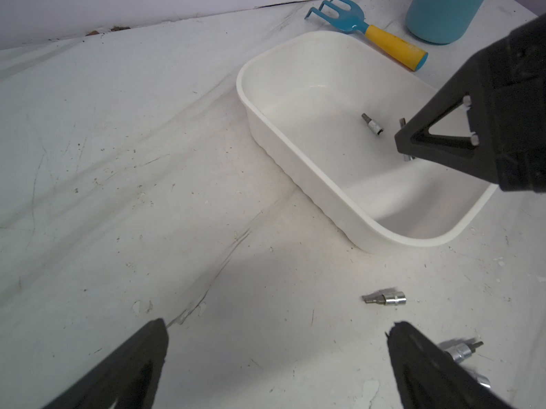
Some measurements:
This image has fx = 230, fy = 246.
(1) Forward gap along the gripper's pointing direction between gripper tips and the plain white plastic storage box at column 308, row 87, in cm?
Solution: ~28.9 centimeters.
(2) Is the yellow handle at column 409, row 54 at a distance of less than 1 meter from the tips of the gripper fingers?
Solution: Yes.
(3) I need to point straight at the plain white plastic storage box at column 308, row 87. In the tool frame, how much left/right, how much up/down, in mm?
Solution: 38 millimeters to the right, then 76 millimeters up.
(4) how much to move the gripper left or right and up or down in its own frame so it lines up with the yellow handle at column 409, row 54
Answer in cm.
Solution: 19.1 centimeters to the right, then 11.7 centimeters up.
